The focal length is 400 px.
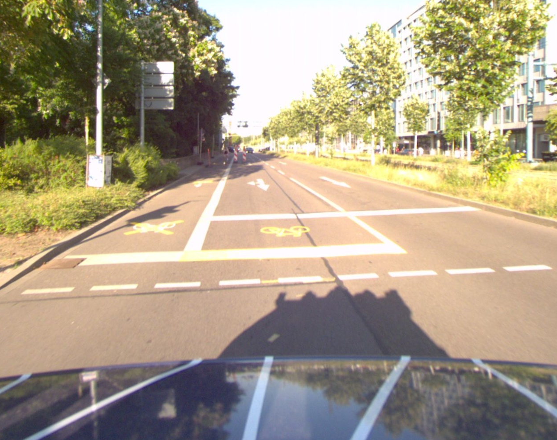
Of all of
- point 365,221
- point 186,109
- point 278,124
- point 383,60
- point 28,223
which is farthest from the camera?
point 278,124

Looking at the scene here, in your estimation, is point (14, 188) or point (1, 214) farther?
point (14, 188)

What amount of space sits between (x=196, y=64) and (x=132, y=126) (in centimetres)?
521

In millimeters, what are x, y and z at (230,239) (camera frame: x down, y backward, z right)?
(327, -7452, -890)

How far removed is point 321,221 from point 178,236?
3088mm

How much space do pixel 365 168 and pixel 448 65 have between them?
356 inches

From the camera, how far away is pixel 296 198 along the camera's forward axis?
12.8 meters

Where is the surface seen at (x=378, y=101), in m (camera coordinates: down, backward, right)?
(-5.94, -19.67, 5.02)

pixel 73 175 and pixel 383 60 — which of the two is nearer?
pixel 73 175

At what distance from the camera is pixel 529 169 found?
78.2 feet

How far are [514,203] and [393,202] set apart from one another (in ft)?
9.81

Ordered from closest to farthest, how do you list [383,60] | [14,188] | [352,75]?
[14,188] → [383,60] → [352,75]

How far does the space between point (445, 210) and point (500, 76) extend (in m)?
3.86

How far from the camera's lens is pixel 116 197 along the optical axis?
1047 centimetres

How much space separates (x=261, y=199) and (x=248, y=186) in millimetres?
4183

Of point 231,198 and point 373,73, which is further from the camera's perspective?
point 373,73

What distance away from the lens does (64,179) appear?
35.7ft

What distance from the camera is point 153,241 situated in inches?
288

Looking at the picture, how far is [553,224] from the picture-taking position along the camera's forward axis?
7.71m

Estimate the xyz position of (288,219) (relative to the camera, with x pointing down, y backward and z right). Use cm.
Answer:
(-5, -940, 22)

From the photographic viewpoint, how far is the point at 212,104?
117 ft

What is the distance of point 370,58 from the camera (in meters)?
19.4

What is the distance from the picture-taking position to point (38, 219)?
277 inches
